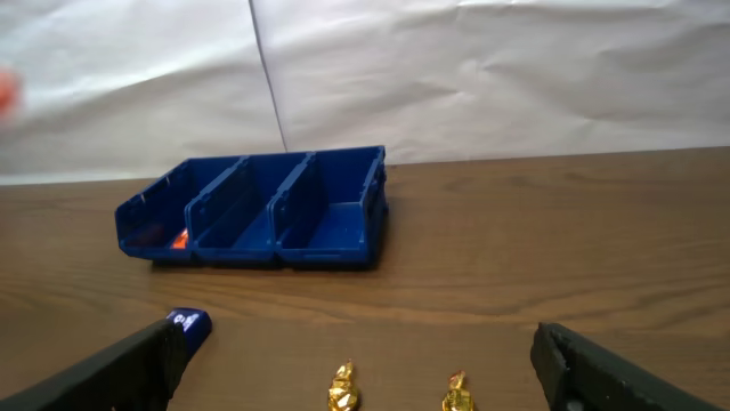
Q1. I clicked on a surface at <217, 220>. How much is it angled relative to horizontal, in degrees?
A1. 86

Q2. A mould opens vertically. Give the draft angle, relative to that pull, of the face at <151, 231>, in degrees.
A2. 4

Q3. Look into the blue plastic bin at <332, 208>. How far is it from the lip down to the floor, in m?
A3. 0.077

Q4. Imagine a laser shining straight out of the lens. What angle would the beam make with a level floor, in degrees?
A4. 29

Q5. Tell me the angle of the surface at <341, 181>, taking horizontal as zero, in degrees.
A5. 85

